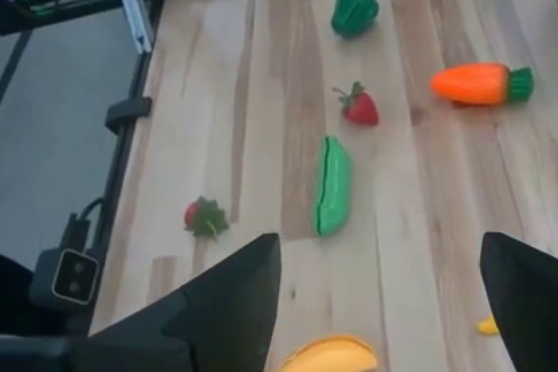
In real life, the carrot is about 9.2 centimetres long.
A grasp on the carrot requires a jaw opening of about 3.7 centimetres.
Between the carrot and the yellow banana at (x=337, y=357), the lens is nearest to the yellow banana.
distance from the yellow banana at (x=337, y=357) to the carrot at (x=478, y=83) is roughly 26.8 centimetres
